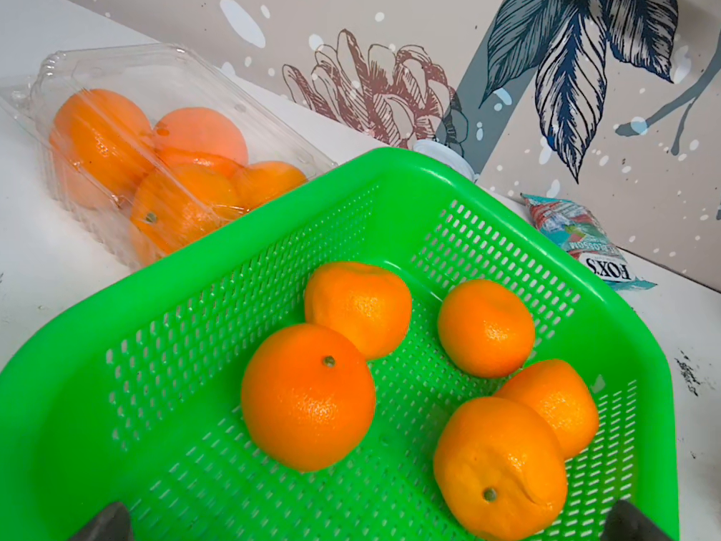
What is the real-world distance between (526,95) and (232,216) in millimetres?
489

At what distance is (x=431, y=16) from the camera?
57.6cm

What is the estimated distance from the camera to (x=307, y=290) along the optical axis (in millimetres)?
322

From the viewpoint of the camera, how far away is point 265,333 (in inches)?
12.88

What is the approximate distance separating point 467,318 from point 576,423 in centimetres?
9.9

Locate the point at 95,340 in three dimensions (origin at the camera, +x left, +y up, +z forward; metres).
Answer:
(0.105, -0.025, 0.193)

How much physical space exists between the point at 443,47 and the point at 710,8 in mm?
318

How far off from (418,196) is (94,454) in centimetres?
29.4

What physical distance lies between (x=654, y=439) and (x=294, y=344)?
0.220 metres

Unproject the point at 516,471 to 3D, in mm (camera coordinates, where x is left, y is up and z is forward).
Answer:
(-84, -101, 266)

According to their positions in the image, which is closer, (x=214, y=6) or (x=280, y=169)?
(x=280, y=169)

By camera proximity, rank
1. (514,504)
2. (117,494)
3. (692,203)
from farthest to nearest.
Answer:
(692,203) > (514,504) > (117,494)

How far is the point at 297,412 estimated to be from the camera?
251mm

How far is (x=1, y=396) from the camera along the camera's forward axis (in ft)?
0.528

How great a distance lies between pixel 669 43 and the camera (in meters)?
0.588

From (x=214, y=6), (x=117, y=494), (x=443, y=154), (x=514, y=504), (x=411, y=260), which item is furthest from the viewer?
(x=214, y=6)

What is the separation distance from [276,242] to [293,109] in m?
0.355

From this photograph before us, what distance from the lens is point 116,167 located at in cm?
29.8

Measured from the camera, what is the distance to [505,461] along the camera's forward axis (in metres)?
0.269

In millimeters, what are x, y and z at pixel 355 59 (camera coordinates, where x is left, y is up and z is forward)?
(6, 253, 607)

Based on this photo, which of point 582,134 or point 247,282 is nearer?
point 247,282

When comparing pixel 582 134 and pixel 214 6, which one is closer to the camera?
pixel 214 6

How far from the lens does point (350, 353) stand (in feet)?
0.922
